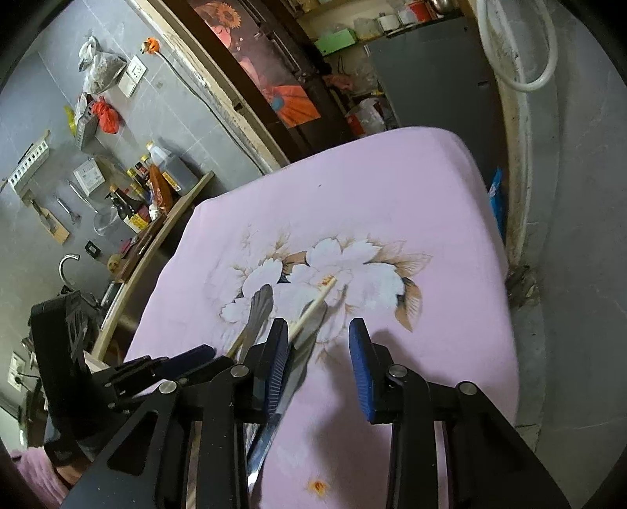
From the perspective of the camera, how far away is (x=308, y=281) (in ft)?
0.626

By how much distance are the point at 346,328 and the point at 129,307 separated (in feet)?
2.607

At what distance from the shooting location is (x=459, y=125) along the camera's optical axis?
681 mm

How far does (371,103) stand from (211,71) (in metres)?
1.075

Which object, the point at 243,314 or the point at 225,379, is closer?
the point at 225,379

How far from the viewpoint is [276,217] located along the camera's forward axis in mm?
281

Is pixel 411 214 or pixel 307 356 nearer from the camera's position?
pixel 307 356

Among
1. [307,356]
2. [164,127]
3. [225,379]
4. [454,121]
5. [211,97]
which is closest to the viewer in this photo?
[225,379]

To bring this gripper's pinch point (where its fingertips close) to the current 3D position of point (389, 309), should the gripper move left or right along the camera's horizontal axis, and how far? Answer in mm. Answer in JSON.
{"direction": "right", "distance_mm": 44}

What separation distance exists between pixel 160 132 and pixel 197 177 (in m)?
0.241

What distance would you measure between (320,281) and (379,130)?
1.407 m

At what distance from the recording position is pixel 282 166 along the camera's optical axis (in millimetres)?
712

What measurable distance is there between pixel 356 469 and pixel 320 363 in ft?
0.228

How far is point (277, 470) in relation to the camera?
10.0cm

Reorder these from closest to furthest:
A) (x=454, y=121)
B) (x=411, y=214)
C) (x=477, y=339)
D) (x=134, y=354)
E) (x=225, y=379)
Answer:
(x=225, y=379) → (x=477, y=339) → (x=411, y=214) → (x=134, y=354) → (x=454, y=121)

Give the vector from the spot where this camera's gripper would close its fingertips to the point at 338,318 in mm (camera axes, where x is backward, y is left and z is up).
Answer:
(-25, -14, 1)

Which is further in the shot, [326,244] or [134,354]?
[134,354]

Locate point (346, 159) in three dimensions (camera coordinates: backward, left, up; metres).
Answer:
(-0.270, -0.038, 0.126)

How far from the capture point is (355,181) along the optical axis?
0.237 m

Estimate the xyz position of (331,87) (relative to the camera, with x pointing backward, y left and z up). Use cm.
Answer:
(-116.4, -9.9, 106.4)

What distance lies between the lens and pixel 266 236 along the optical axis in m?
0.267

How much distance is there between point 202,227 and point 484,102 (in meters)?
0.987

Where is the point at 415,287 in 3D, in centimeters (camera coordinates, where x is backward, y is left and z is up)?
(-13.7, -6.1, -1.4)

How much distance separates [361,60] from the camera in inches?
46.26

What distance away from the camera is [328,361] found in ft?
0.451

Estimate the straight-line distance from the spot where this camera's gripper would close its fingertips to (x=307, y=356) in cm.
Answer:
3.0

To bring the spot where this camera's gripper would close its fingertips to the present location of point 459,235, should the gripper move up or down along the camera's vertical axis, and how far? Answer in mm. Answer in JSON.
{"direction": "up", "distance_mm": 56}
